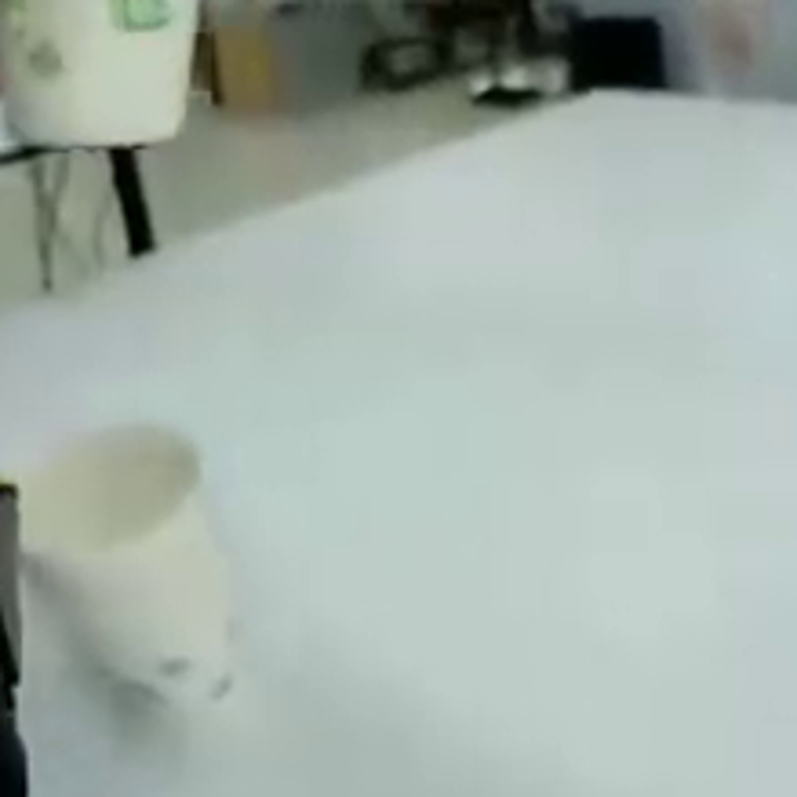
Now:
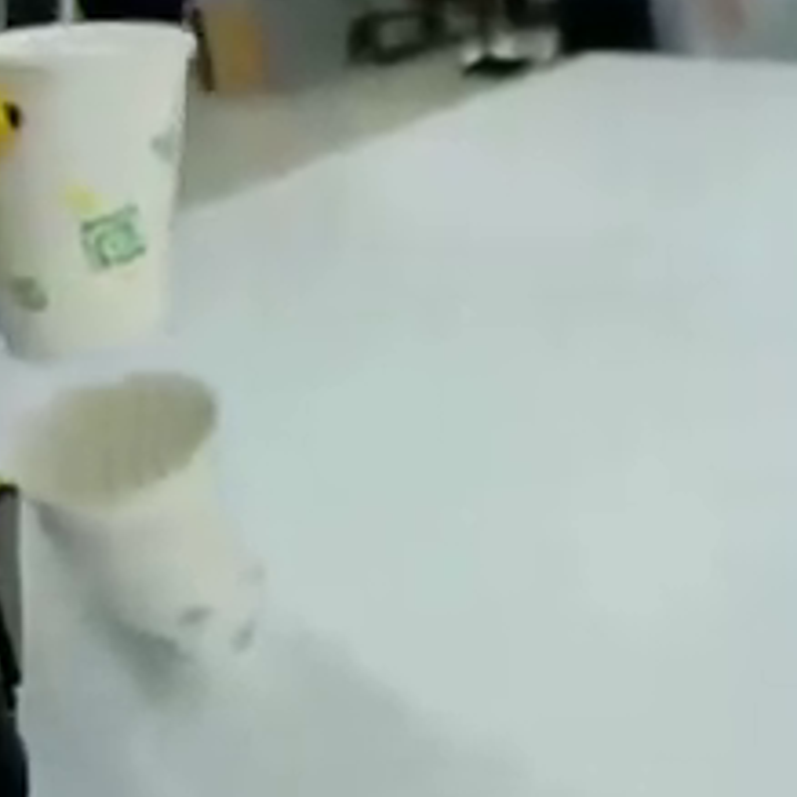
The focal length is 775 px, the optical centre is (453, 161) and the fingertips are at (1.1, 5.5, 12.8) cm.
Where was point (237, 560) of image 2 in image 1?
[219, 612]
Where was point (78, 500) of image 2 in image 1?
[62, 545]
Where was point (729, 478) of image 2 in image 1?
[725, 520]
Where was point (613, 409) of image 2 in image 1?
[608, 456]
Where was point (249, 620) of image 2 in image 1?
[227, 673]
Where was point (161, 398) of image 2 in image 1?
[144, 452]
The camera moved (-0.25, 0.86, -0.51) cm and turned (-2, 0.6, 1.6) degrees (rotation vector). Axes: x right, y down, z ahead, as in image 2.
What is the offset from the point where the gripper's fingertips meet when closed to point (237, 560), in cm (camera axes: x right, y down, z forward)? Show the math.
In image 1: (219, 612)
Lens distortion: too large to triangulate
Depth by eye ≈ 22.9 cm
Right of the camera ≈ -7.3 cm
Down from the camera ≈ 13.5 cm
From the fingertips = (right, down, depth) − fingertips = (-7.3, 13.5, 22.9) − (1.1, 5.5, 12.8) = (-8.4, 8.0, 10.1) cm
Between the fingers? no
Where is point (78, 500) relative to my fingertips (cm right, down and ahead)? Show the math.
In image 1: (62, 545)
Lens distortion: too large to triangulate
Depth by eye ≈ 19.2 cm
Right of the camera ≈ -11.0 cm
Down from the camera ≈ 10.0 cm
From the fingertips = (right, down, depth) − fingertips = (-11.0, 10.0, 19.2) − (1.1, 5.5, 12.8) = (-12.1, 4.5, 6.4) cm
Between the fingers? no
